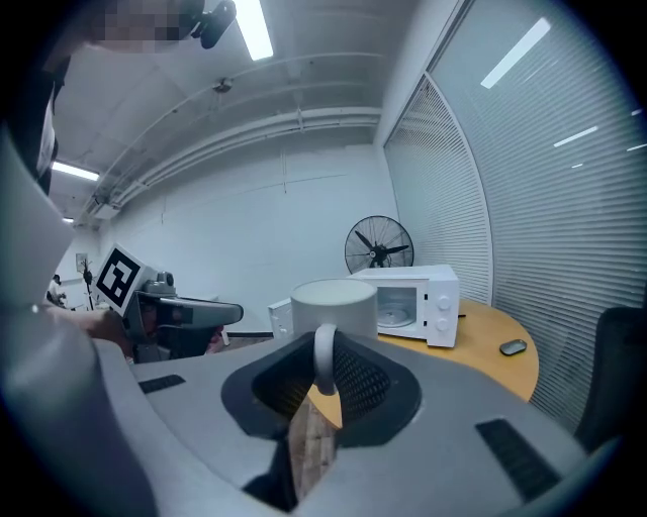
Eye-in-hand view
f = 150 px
> What is the distance between the cup at (x=333, y=300) and the surface at (x=383, y=182), measured point to point? (Unit: cm) Roughly is fine. Spell it out.
Two hundred seventeen centimetres
> I'd like the distance from the camera to the cup at (x=333, y=300). (Unit: cm) Roughly is fine. Spell it out.
Twelve centimetres
> Judging from the image, how far is the surface at (x=212, y=203) from the surface at (x=299, y=121)? (Unit: cm) Roughly is fine. Spell it out.
One hundred seventy-two centimetres
> Check: the surface at (x=250, y=138) nearer than 70 centimetres to camera? True or false?
False
> Find the distance between the surface at (x=298, y=231) and the camera. (Unit: cm) Roughly is fine. Spell it out.
One hundred ninety-five centimetres
> If you measured from the camera, how much farther would the surface at (x=215, y=171) be than the surface at (x=299, y=121)? (Unit: cm) Roughly is fine. Spell it out.
Fifty-two centimetres
